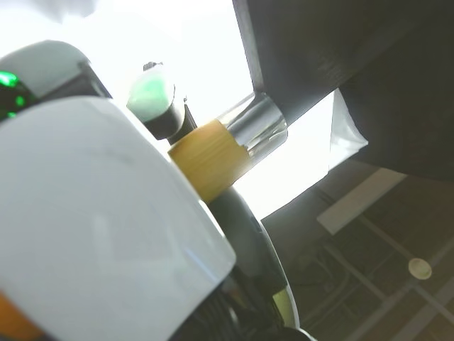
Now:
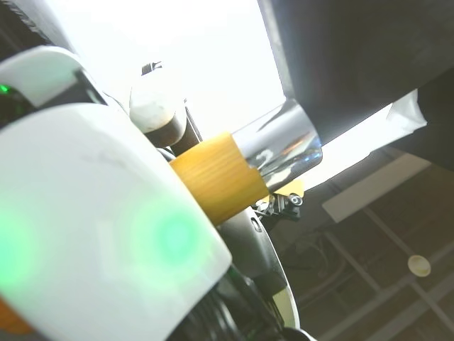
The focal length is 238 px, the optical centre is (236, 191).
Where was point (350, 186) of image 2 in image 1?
[342, 198]
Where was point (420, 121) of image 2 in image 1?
[361, 141]
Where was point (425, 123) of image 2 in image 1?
[366, 143]
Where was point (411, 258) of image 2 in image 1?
[411, 261]
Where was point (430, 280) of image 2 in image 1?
[435, 284]
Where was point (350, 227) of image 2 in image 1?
[349, 238]
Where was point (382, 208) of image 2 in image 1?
[377, 215]
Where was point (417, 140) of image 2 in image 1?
[371, 154]
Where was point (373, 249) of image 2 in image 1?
[374, 256]
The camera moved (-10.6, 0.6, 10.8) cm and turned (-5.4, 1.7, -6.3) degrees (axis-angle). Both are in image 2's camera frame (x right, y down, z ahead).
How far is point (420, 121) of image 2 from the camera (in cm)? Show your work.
Same point in image 1: (361, 141)
Lens distortion: too large to triangulate
Depth ≈ 60.8 cm
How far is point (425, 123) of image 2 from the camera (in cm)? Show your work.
Same point in image 1: (366, 143)
Lens distortion: too large to triangulate
Depth ≈ 61.7 cm
